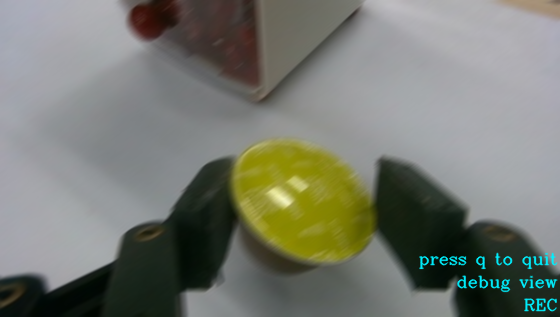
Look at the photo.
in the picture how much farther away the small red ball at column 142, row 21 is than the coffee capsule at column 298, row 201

Just about 0.052 m.

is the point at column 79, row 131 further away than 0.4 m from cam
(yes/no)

no

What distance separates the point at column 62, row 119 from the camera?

Somewhere near 0.185 m.

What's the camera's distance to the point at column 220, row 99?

Roughly 0.195 m.

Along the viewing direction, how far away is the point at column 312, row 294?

Estimated at 0.132 m.

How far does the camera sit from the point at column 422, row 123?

0.185 m or so.

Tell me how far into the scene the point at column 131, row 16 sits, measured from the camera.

About 0.145 m from the camera.

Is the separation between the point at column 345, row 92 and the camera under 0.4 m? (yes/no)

yes

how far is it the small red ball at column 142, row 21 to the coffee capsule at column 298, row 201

approx 0.123 m

